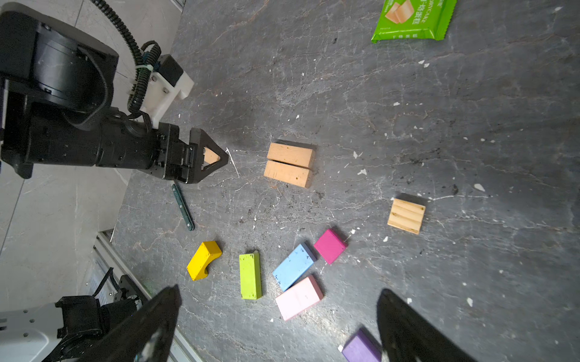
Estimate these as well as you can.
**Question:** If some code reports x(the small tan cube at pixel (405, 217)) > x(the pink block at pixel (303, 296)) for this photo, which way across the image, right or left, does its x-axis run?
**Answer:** right

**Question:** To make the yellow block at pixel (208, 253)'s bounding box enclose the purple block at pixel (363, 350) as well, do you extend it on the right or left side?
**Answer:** right

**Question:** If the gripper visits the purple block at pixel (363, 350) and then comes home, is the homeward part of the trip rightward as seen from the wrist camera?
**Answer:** no

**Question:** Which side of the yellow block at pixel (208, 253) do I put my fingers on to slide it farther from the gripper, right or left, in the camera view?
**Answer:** right

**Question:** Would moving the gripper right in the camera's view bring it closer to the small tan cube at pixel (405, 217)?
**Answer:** yes

